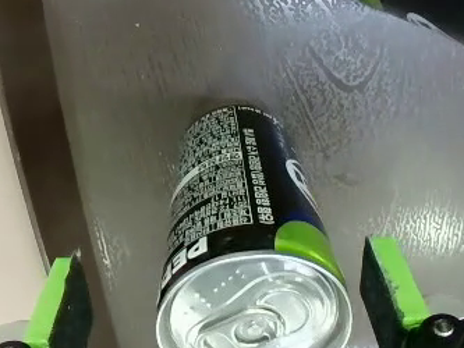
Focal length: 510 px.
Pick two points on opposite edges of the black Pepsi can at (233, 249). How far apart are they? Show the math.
True size ≈ 4.5 cm
Endpoints: (167, 249), (330, 249)
Size in pixels = 330 - 167 = 163 px
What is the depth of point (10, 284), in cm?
26.6
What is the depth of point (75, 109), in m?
0.228
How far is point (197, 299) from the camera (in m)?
0.122
